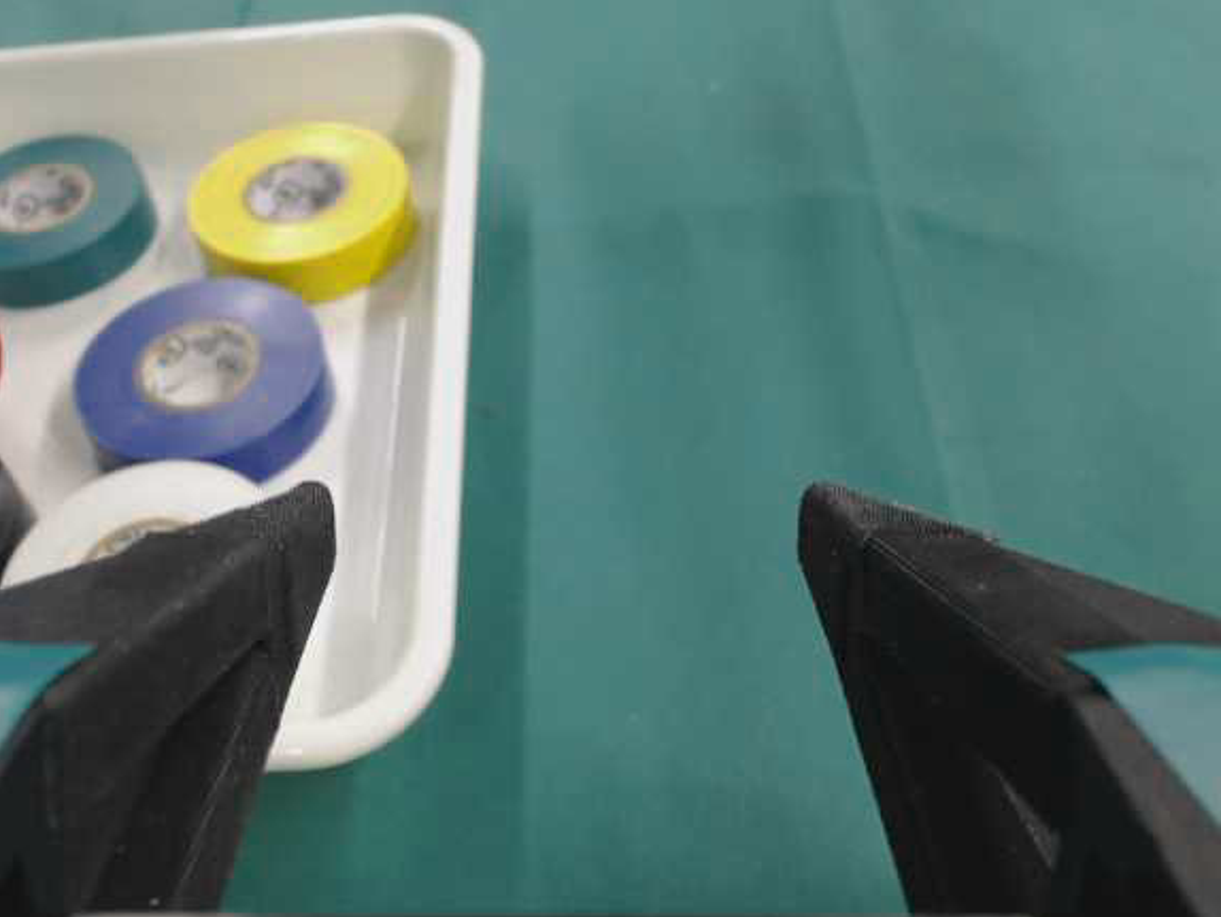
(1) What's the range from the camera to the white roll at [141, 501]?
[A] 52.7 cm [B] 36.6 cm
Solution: [B]
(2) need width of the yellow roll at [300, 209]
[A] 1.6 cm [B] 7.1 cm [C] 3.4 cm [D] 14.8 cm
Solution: [B]
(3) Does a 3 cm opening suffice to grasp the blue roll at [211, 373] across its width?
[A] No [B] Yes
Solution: [A]
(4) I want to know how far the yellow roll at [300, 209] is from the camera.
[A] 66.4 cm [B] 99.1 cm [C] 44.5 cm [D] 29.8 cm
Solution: [C]
